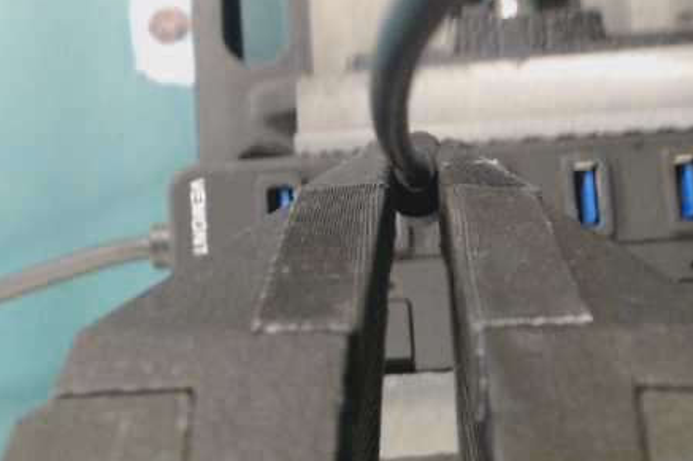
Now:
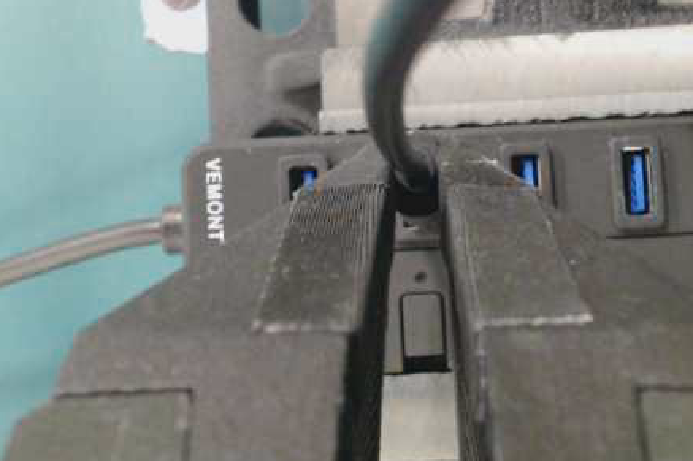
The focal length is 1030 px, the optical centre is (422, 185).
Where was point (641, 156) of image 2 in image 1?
[591, 171]
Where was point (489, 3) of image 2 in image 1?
[451, 34]
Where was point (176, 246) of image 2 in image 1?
[164, 261]
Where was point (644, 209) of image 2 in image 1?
[595, 220]
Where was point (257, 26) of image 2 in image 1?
[240, 58]
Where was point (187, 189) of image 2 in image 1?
[174, 207]
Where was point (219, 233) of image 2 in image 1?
[203, 248]
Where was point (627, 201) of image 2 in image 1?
[579, 213]
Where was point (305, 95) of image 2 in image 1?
[282, 122]
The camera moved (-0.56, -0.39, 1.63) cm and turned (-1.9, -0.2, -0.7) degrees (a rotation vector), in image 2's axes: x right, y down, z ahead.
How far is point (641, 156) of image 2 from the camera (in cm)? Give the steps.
Same point in image 1: (591, 171)
Lens distortion: small
Corrected for the turn = (591, 171) rotated by (1.9, 0.2, 0.7) degrees = (595, 139)
Disparity in x = 595 - 641 = -46 px
Pixels from centre = 595 - 422 = 173 px
Depth = (focal length * move right - pixels from centre * move ahead) / disparity = (1030 * (-0.56) - 173 * 1.63) / (-46) = (-576.8 - 281.99) / (-46) = -858.79 / (-46) = 18.7 cm
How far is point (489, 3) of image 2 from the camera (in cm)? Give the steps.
Same point in image 1: (451, 34)
Lens distortion: small
Corrected for the turn = (451, 34) rotated by (1.9, 0.2, 0.7) degrees = (457, -1)
Disparity in x = 457 - 489 = -32 px
Pixels from centre = 457 - 422 = 35 px
Depth = (focal length * move right - pixels from centre * move ahead) / disparity = (1030 * (-0.56) - 35 * 1.63) / (-32) = (-576.8 - 57.05) / (-32) = -633.85 / (-32) = 19.8 cm
